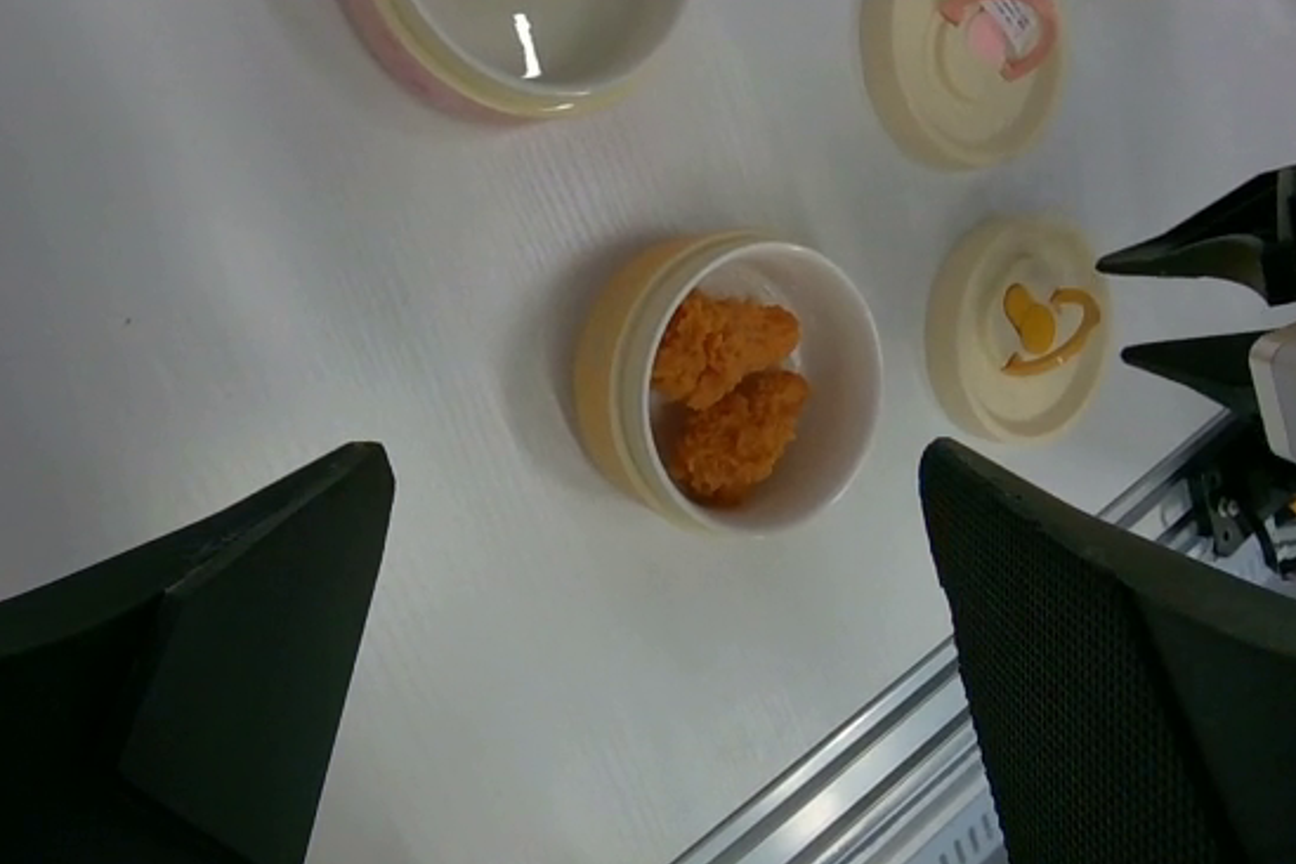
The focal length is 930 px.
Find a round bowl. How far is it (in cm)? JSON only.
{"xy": [624, 419], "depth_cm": 32.5}
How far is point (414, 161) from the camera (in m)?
0.321
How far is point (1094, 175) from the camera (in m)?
0.496
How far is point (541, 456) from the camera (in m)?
0.353
